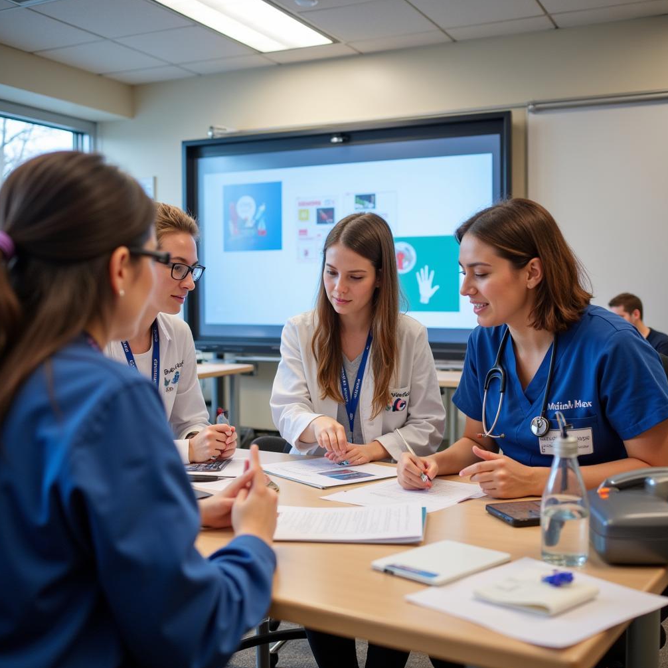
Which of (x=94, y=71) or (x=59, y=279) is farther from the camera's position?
(x=94, y=71)

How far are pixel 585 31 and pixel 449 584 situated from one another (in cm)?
434

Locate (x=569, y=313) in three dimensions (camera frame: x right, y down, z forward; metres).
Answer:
(0.56, -0.05, 1.76)

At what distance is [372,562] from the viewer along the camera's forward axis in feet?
3.74

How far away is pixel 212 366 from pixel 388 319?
9.75ft

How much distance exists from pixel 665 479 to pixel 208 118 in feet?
16.6

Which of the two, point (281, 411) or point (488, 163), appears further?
point (488, 163)

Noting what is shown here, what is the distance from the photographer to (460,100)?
4855mm

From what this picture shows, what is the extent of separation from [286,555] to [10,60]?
4880 millimetres

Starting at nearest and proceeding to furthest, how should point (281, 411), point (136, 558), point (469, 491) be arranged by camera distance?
point (136, 558), point (469, 491), point (281, 411)

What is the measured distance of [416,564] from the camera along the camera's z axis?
44.1 inches

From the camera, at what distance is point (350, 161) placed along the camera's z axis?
5122 millimetres

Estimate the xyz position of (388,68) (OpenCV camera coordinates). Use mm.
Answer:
(370, -1820, 5050)

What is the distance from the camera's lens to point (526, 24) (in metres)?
4.50

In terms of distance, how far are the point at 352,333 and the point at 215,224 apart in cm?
348

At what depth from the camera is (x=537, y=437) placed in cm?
173

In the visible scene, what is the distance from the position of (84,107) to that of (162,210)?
12.7ft

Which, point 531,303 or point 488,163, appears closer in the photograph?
point 531,303

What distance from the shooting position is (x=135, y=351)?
2.09 meters

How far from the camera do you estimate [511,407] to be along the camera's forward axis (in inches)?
71.9

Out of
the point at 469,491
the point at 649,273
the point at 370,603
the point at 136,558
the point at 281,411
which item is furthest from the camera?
the point at 649,273

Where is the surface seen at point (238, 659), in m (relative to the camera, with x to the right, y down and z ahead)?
(-0.33, 1.13, 2.56)

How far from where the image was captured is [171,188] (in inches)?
230
